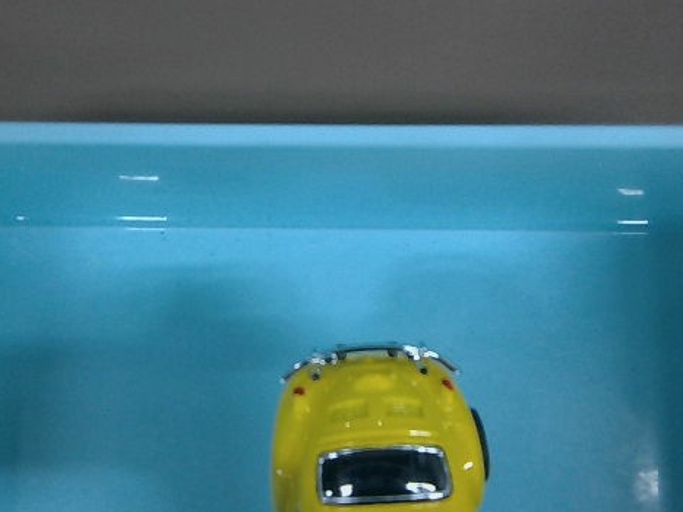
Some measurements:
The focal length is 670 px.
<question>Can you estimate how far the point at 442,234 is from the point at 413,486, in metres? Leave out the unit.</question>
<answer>0.108</answer>
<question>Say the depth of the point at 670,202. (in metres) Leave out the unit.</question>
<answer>0.198</answer>
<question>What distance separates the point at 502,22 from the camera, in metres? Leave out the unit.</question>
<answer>0.220</answer>
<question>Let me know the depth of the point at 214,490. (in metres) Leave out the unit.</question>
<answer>0.218</answer>
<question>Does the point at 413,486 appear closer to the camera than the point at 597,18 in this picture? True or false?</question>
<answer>True.</answer>
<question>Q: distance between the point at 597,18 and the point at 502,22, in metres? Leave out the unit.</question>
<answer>0.031</answer>
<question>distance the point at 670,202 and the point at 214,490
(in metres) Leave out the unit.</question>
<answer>0.165</answer>
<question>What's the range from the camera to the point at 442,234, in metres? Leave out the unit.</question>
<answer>0.223</answer>
